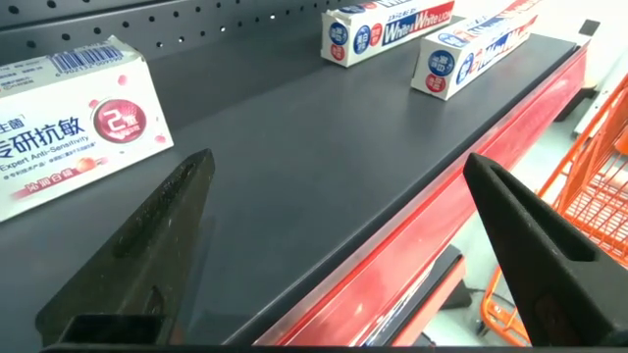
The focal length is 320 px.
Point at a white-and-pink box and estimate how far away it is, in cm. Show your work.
Location: (68, 117)
Opposite edges: (45, 56), (87, 184)
Span in the image = sqrt((87 - 45)^2 + (184 - 56)^2) = 135 px
Real span ≈ 8.1 cm
Depth = focal length * real span / span in the image = 320 * 8.1 / 135 = 19.2 cm
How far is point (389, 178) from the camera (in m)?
0.209
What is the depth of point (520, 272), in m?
0.092
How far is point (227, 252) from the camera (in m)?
0.169
